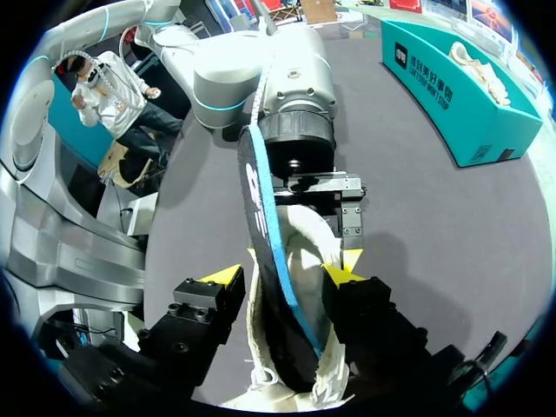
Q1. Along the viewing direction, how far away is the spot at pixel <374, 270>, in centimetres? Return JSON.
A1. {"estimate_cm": 19.0}

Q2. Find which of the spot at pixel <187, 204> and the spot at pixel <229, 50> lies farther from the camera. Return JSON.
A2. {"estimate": "spot at pixel <187, 204>"}

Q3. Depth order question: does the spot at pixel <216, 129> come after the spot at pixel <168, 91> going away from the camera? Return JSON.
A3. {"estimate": false}

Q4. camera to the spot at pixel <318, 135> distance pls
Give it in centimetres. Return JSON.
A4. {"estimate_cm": 12.9}

